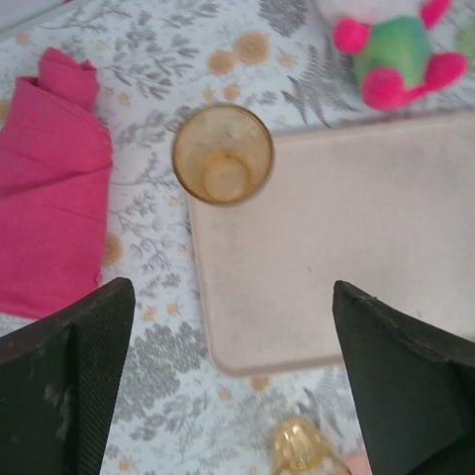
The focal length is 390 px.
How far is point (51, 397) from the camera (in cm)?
8.2
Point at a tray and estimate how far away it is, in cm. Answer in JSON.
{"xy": [371, 237], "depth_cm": 45.4}
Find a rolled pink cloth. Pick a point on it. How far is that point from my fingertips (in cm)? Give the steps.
Where the fingertips would meet: at (232, 287), depth ≈ 14.9 cm
Rolled pink cloth: at (40, 188), depth ≈ 37.8 cm
Ahead = object depth - fingertip depth = 37.8 - 14.9 = 22.9 cm
Right of the fingertips ≈ -18.6 cm
Down from the fingertips ≈ -6.8 cm
Total distance = √(ahead² + right² + down²) = √(22.9² + (-18.6)² + (-6.8)²) = 30.3 cm
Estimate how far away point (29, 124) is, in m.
0.38
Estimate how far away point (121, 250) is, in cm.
45.6
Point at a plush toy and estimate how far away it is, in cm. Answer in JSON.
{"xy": [396, 49], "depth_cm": 39.1}
